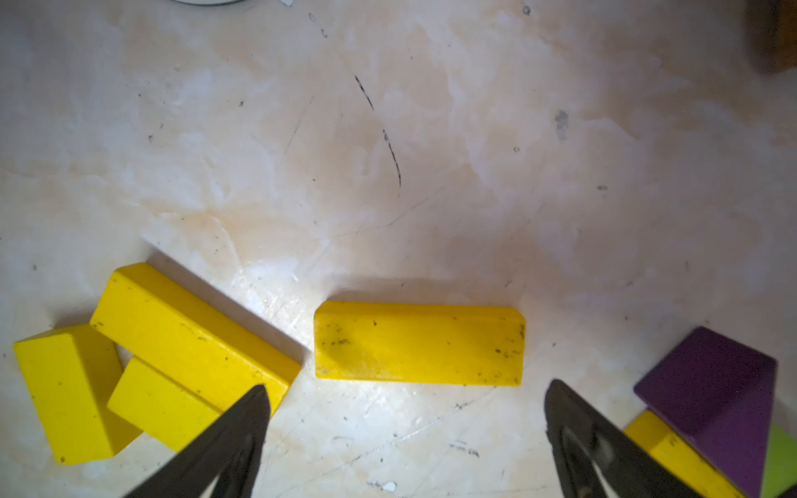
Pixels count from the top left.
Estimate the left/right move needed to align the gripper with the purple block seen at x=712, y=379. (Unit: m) Right 0.13 meters
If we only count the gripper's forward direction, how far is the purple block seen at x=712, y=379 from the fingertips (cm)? 2 centimeters
